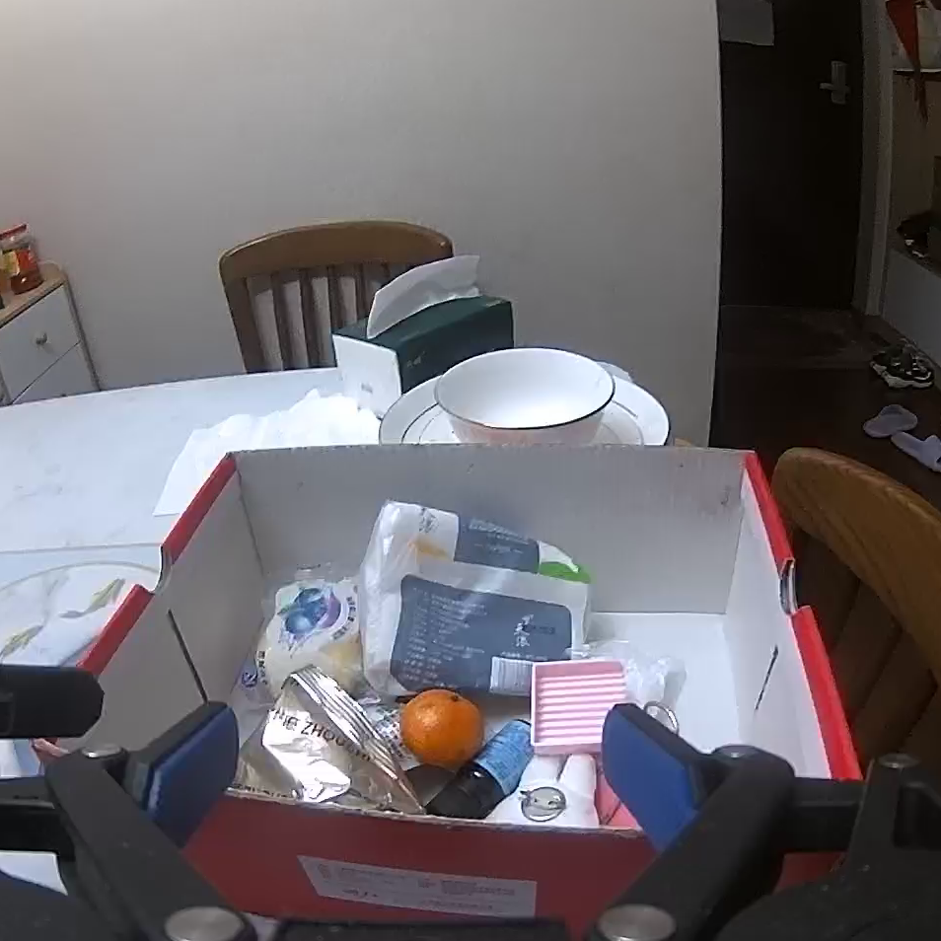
Suppose a half-photo thumbnail must exclude the silver foil packet at (321, 749). Which half, right or left, should it show?
=> right
If you stood in front of the camera, facing it, which way, left or right, would you turn your head to look straight at the silver foil packet at (321, 749)?
=> right
If the robot grabbed at the view's centre and missed the blueberry snack bag at (306, 620), on which side of the blueberry snack bag at (306, 620) did that attempt land, right or left?
=> right
